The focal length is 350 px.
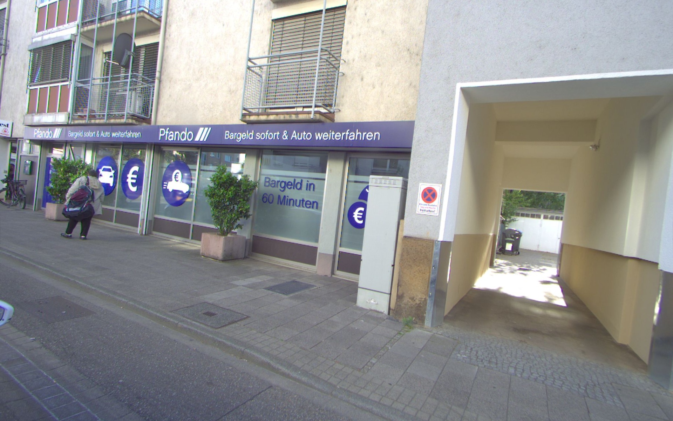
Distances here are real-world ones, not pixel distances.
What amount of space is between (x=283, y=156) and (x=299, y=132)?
2194mm

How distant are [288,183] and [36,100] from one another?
10.6 meters

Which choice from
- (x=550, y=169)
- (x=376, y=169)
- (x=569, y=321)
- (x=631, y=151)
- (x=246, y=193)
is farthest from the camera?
(x=550, y=169)

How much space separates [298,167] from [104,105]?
576cm

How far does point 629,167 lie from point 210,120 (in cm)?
851

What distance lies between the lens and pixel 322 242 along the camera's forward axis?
7.00 metres

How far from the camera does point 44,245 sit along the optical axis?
724cm

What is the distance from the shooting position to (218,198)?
7.06 m

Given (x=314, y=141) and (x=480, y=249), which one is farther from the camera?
(x=480, y=249)

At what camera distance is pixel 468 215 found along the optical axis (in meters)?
6.26

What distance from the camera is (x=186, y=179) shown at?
9.13m

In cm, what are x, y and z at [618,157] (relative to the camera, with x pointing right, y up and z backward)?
(484, 103, -596)

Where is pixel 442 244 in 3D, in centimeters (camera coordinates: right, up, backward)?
(136, -31, -452)

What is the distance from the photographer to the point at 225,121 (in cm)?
841

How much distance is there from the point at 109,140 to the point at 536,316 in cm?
1134

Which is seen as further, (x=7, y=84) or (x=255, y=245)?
(x=7, y=84)

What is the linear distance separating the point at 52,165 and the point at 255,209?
739cm

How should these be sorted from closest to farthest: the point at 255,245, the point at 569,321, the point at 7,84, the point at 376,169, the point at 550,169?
1. the point at 569,321
2. the point at 255,245
3. the point at 376,169
4. the point at 550,169
5. the point at 7,84

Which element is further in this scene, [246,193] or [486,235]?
[486,235]

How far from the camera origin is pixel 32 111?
11944 mm

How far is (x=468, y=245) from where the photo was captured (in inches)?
262

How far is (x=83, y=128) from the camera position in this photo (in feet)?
34.5

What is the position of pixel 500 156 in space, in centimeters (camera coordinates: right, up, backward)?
(533, 199, -1134)
